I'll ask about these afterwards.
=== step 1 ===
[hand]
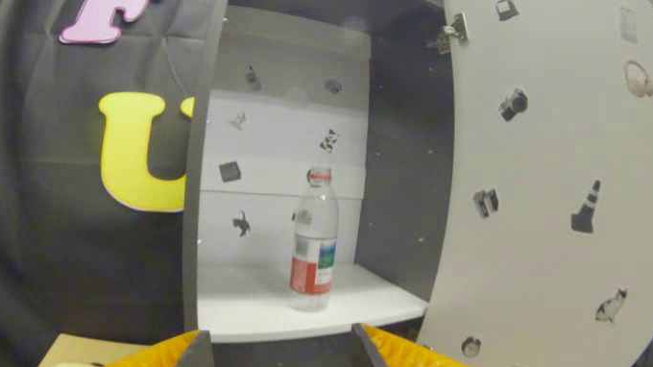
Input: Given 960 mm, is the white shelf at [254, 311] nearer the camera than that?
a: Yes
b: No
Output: a: Yes
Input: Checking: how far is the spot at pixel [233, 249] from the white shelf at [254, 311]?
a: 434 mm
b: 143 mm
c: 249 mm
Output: c: 249 mm
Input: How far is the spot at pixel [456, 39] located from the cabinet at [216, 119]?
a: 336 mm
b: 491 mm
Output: b: 491 mm
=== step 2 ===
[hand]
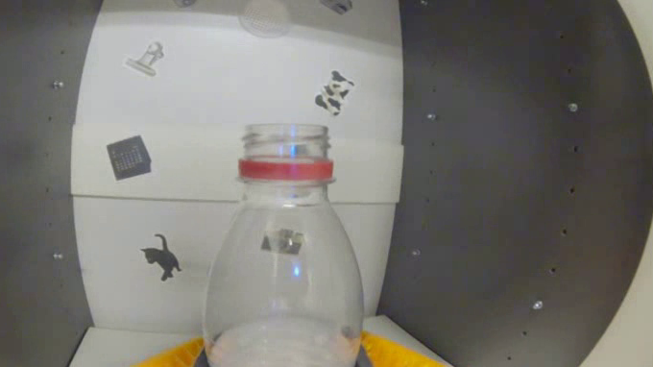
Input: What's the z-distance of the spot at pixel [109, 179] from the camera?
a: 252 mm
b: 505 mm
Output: a: 252 mm
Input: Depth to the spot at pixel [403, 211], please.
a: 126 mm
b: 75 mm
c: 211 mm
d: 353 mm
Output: d: 353 mm
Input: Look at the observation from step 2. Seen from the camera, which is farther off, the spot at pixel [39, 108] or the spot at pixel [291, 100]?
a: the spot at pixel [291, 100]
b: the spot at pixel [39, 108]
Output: a: the spot at pixel [291, 100]
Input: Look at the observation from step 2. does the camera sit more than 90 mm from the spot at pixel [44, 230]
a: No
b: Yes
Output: b: Yes
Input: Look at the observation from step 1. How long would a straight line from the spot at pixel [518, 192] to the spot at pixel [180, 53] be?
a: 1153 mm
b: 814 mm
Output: b: 814 mm
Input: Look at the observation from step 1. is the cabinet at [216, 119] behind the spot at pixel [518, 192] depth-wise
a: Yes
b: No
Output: a: Yes
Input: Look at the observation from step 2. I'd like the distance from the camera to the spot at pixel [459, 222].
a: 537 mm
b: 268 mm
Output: b: 268 mm
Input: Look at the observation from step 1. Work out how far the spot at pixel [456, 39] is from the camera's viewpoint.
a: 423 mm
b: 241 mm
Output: a: 423 mm
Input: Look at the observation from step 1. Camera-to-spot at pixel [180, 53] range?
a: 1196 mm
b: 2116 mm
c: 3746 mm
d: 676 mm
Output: d: 676 mm
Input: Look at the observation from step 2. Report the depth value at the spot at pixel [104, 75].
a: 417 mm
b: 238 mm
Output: b: 238 mm
